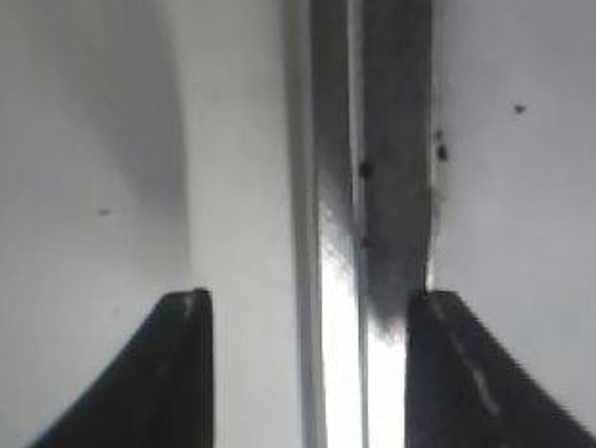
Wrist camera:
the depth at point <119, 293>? 13.7 cm
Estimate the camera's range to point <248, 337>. 14.1 cm
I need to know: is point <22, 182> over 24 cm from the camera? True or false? false
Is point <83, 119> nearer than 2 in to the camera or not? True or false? false
